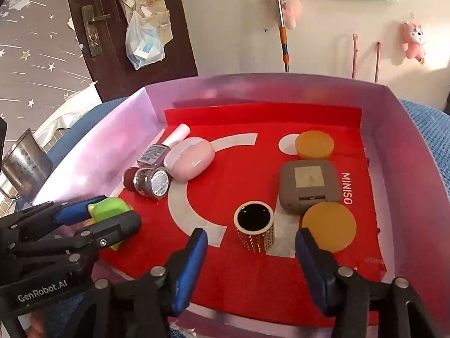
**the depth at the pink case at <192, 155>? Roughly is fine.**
19 centimetres.

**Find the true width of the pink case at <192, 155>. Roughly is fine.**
5 centimetres.

